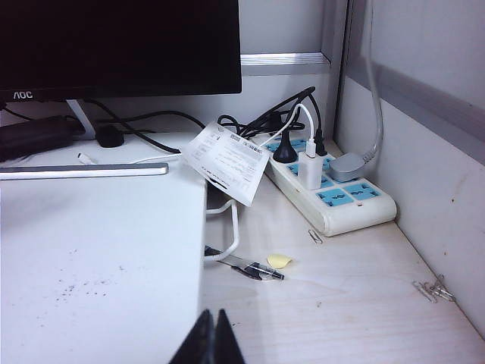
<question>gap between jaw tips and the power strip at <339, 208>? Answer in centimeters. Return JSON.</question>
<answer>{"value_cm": 32.2}</answer>
